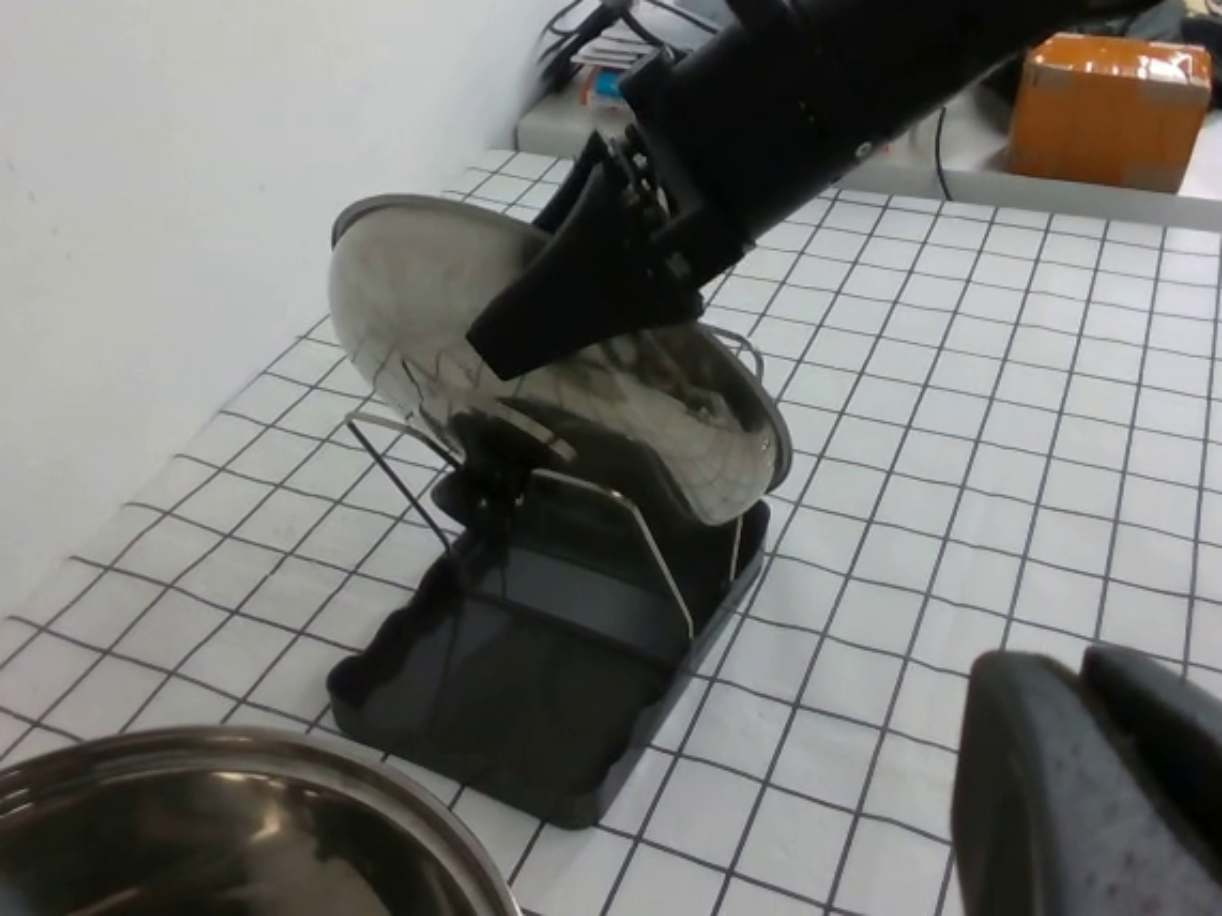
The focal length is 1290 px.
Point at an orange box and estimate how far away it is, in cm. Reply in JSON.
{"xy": [1113, 90], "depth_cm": 95.1}
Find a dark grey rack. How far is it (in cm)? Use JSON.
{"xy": [516, 713], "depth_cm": 59.7}
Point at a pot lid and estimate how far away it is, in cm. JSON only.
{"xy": [411, 309], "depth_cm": 51.1}
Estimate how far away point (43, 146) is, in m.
0.625
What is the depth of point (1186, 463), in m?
0.735
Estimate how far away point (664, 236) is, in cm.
40.8
